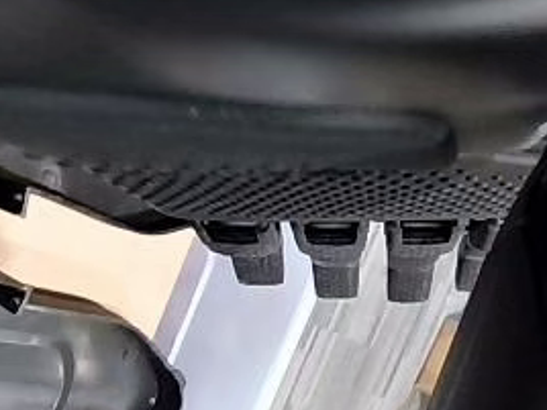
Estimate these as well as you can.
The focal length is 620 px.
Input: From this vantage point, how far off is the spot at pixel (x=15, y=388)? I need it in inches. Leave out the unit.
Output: 13.9
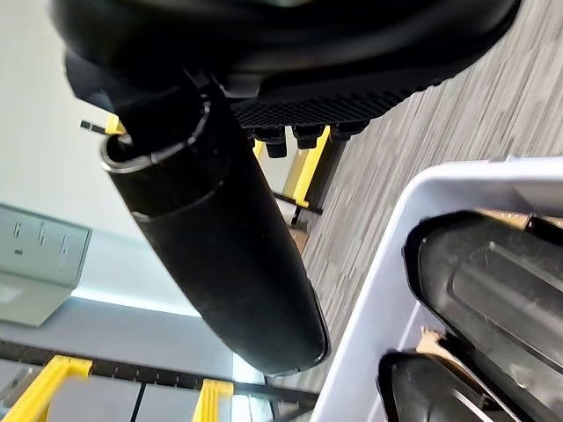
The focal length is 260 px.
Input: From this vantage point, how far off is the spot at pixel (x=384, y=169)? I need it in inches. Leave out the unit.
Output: 48.3
